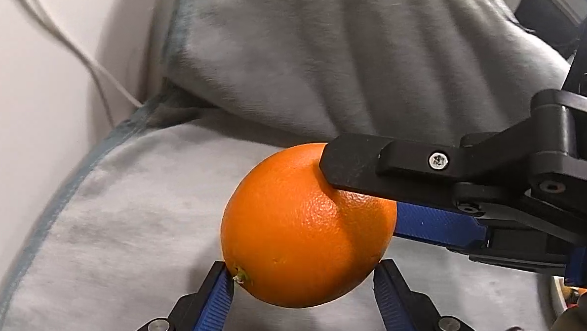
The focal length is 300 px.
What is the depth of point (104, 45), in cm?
16.0
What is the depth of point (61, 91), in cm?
13.3
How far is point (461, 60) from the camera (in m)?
0.20
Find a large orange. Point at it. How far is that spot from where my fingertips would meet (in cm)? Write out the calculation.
Where the fingertips would meet: pixel (303, 266), depth ≈ 13.1 cm
Large orange: pixel (300, 242), depth ≈ 9.5 cm
Forward = object depth − fingertip depth = 9.5 − 13.1 = -3.6 cm
Right of the fingertips ≈ -0.1 cm
Down from the fingertips ≈ -1.8 cm
Distance = √(forward² + right² + down²) = √((-3.6)² + (-0.1)² + (-1.8)²) = 4.0 cm
